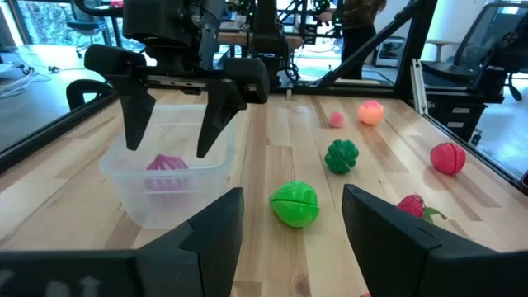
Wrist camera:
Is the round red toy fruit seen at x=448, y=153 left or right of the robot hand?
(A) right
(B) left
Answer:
A
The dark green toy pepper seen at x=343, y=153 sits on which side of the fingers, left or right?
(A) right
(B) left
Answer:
A
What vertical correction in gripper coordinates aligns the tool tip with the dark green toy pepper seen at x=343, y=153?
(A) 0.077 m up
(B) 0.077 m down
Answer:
B
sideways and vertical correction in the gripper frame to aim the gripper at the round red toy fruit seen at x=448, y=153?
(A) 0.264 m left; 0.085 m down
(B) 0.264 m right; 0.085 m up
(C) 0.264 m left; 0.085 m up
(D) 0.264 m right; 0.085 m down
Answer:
D
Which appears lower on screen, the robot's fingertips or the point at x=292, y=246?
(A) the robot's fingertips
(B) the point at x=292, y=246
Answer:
B
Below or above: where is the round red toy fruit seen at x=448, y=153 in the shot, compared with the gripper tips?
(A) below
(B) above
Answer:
B
